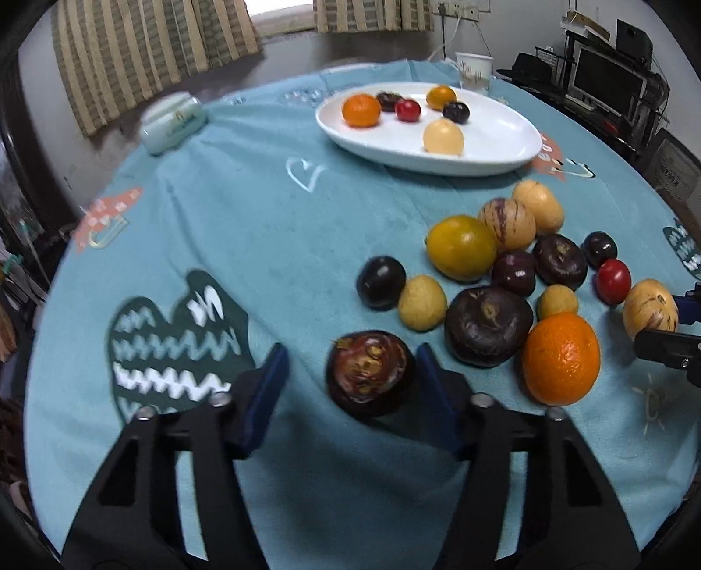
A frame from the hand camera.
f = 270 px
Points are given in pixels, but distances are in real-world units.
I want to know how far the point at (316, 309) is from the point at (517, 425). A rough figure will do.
12cm
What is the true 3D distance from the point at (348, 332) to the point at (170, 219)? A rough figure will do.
21cm
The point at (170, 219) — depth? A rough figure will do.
22cm
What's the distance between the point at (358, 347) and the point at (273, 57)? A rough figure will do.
115cm
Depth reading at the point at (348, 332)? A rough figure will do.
14cm
